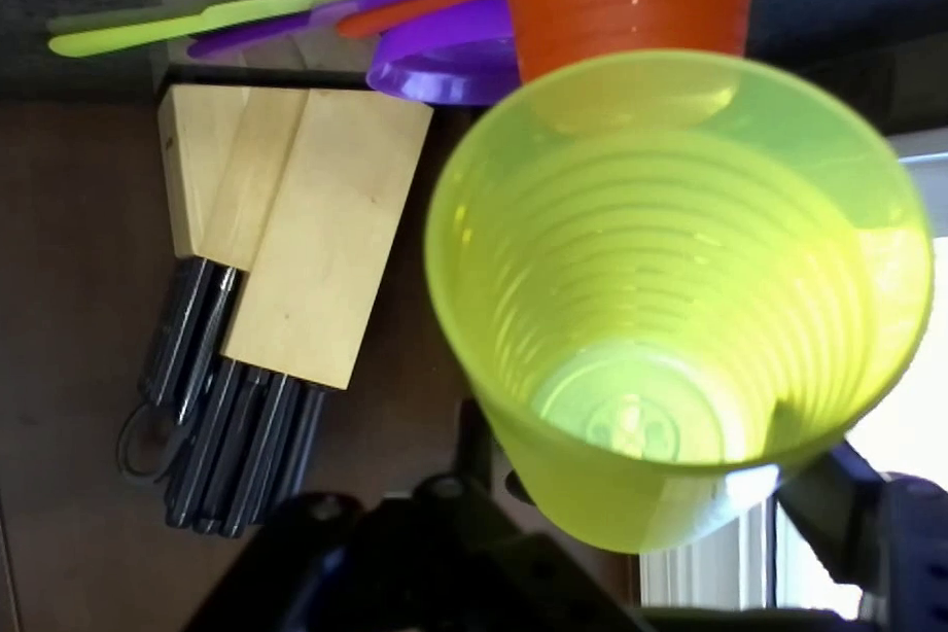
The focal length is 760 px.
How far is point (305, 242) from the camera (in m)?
0.540
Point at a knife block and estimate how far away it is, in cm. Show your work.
Pixel: (287, 161)
Edges: (227, 357), (301, 89)
Apparent span = sqrt((301 - 227)^2 + (357 - 89)^2) = 278 px
Real span ≈ 19.5 cm
Distance from the camera = focal length * real span / apparent span = 760 * 19.5 / 278 = 53.3 cm
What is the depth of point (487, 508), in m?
0.116
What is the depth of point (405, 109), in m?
0.564
